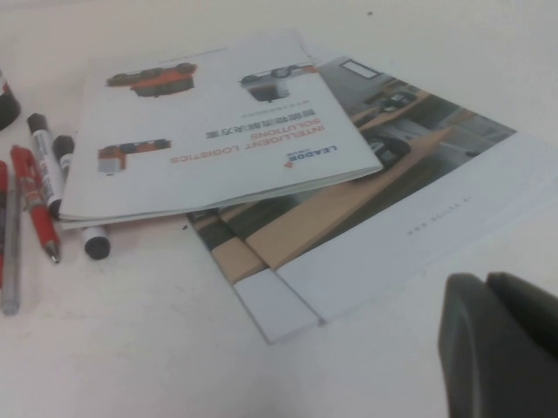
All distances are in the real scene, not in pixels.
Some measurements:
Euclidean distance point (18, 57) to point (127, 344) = 19.0 inches
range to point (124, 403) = 10.2 inches
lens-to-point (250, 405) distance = 9.8 inches
